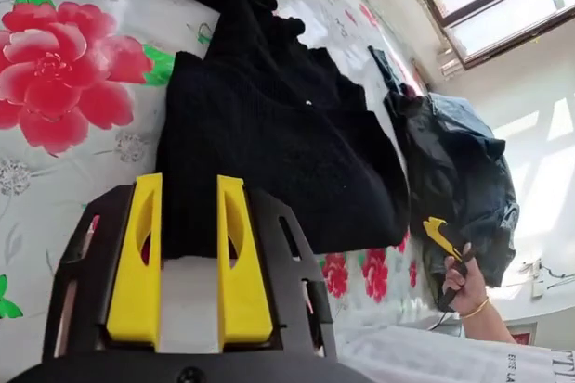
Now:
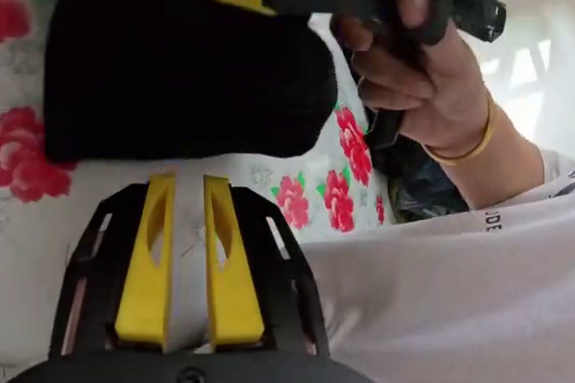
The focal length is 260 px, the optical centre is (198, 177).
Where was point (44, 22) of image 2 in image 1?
[149, 112]
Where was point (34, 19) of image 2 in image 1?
[138, 108]
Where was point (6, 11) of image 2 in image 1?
[112, 96]
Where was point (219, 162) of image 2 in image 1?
hidden
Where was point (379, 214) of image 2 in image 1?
[411, 279]
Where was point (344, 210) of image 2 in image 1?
[379, 277]
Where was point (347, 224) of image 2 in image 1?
[381, 291]
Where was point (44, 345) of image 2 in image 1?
out of view
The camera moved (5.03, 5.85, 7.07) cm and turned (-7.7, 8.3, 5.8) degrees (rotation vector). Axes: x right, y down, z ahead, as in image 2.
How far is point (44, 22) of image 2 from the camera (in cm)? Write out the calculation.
Same point in image 1: (149, 112)
Lens distortion: too large to triangulate
Estimated depth ≈ 24.1 cm
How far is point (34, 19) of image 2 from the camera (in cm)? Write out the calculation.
Same point in image 1: (138, 108)
Lens distortion: too large to triangulate
Estimated depth ≈ 23.5 cm
